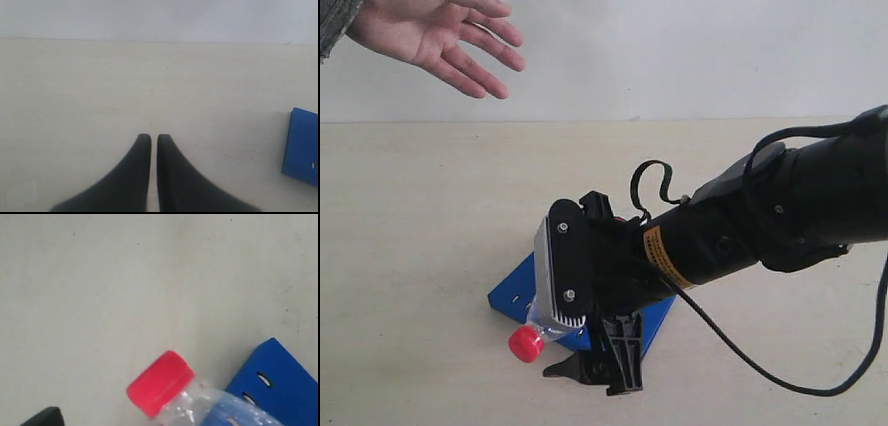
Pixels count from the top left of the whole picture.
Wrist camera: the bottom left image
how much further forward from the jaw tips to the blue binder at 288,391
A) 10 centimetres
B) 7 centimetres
A) 10 centimetres
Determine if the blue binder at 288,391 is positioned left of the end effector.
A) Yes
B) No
B) No
